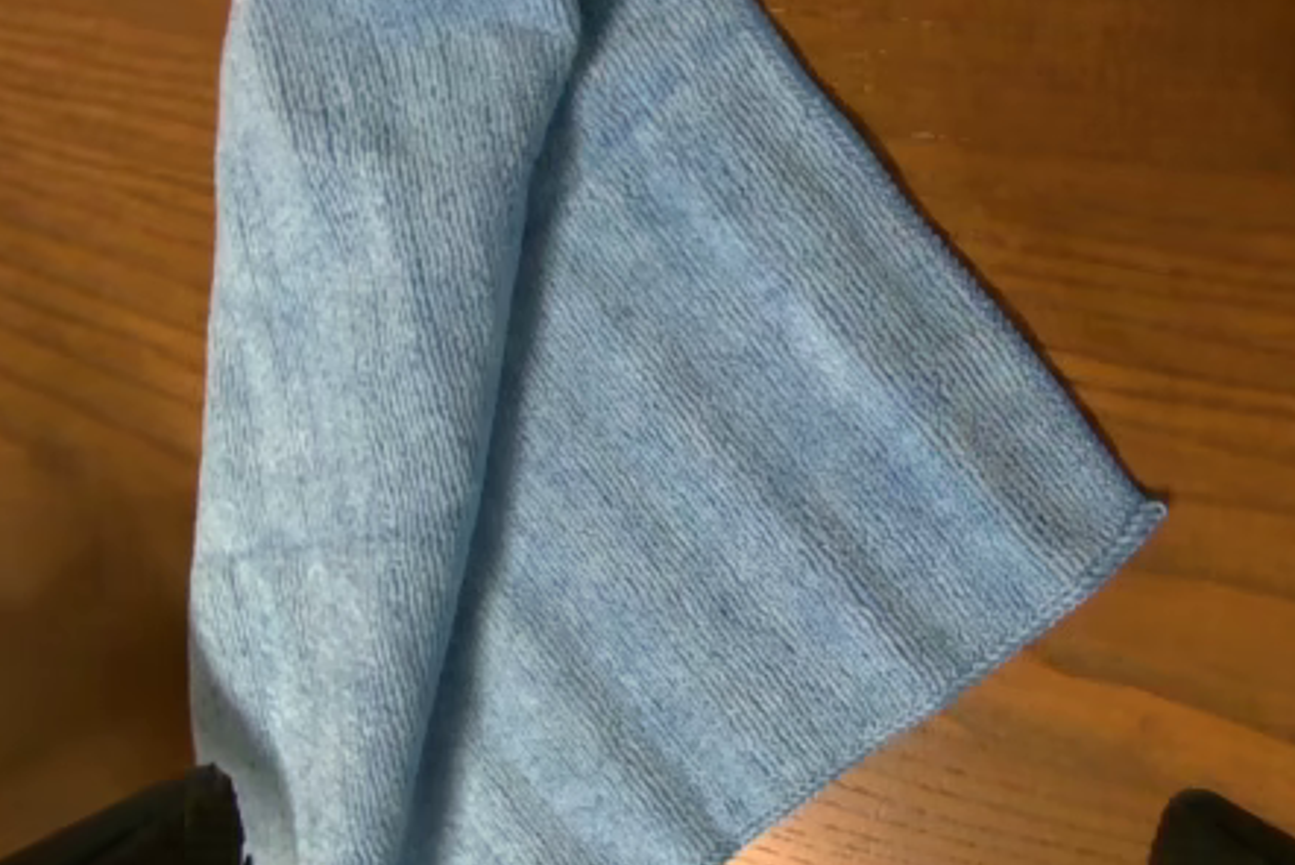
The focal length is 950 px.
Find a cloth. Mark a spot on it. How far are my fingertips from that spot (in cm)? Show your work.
Where the fingertips would meet: at (689, 855), depth ≈ 9.5 cm
Cloth: at (663, 485), depth ≈ 23.0 cm
Ahead = object depth − fingertip depth = 23.0 − 9.5 = 13.5 cm
Right of the fingertips ≈ -0.7 cm
Down from the fingertips ≈ -4.0 cm
Distance = √(ahead² + right² + down²) = √(13.5² + (-0.7)² + (-4.0)²) = 14.1 cm
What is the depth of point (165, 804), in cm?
8.6
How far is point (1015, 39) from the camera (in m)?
0.200
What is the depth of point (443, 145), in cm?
22.5
